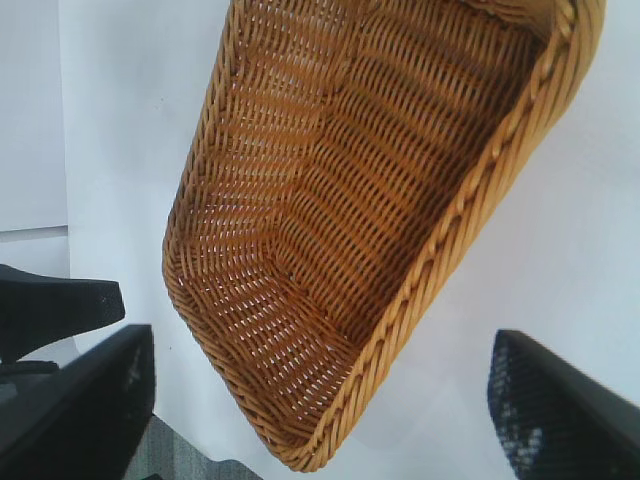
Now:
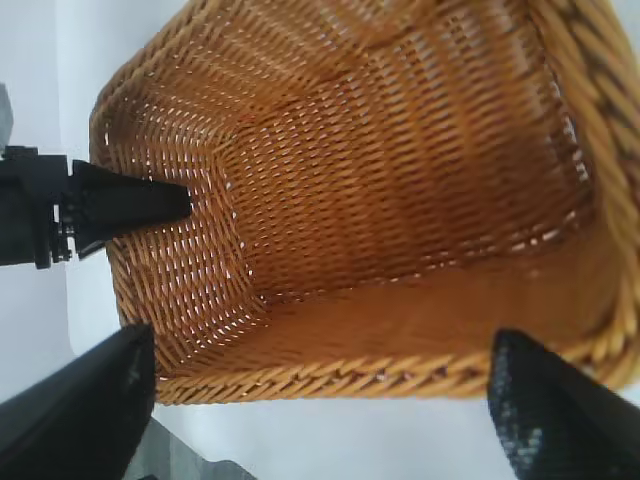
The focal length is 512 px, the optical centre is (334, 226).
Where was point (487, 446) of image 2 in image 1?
[492, 446]
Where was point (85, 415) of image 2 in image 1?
on the gripper
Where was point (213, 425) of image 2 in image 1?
[217, 424]
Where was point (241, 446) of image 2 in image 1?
[245, 445]
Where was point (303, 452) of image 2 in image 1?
hidden
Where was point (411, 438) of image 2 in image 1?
[415, 438]
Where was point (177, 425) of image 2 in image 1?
[181, 424]
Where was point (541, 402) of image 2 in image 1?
on the gripper
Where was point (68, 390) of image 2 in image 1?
on the gripper
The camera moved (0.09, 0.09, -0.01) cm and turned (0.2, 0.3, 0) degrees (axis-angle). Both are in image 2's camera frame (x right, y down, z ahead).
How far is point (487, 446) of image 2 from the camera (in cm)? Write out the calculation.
Same point in image 1: (492, 446)
Lens distortion: small
Without the rotation = (492, 446) rotated by (-0.2, -0.3, 0) degrees = (489, 448)
Parallax in x = 489 - 487 = 2 px, too small to triangulate
Depth by eye: about 29.9 cm
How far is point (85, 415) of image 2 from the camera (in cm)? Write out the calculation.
Same point in image 1: it moves with the camera, so can't triangulate
Depth by eye: about 8.8 cm
